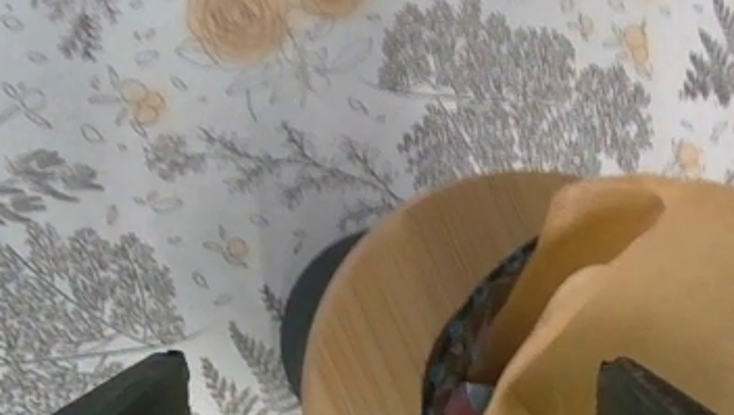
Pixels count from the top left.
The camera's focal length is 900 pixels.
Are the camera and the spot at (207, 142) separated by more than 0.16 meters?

yep

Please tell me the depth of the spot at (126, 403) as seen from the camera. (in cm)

Close to 11.7 centimeters.

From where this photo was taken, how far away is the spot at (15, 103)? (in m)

0.343 meters.

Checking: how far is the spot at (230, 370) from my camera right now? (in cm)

It's about 35.9 centimeters away.

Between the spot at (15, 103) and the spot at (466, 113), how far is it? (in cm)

approx 17.9 centimeters

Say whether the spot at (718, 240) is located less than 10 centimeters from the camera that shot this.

nope

